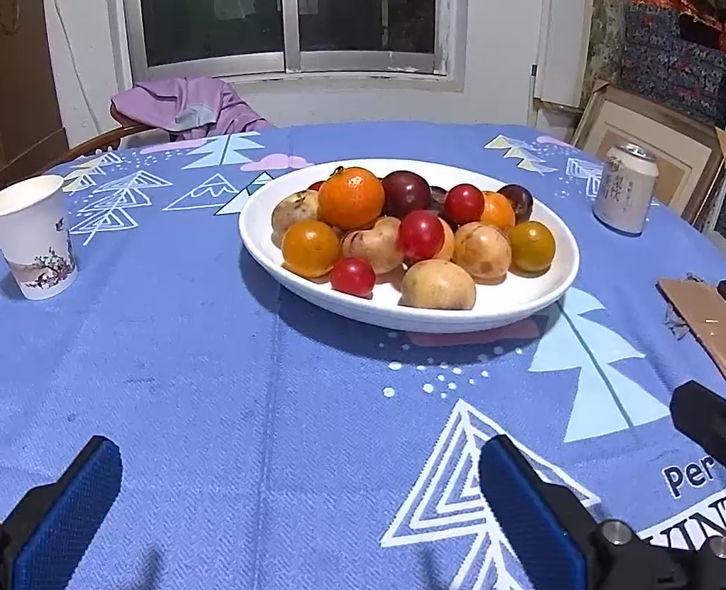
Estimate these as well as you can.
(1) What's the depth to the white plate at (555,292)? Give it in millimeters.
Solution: Maybe 248mm.
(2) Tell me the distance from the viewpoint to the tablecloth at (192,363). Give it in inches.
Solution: Roughly 9in from the viewpoint.
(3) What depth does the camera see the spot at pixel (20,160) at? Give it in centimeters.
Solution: Somewhere near 87cm.
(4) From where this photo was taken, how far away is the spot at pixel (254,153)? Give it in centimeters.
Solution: 53cm.
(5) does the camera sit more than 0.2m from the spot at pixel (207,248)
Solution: Yes.
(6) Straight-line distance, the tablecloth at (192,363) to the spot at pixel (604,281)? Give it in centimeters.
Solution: Around 32cm.
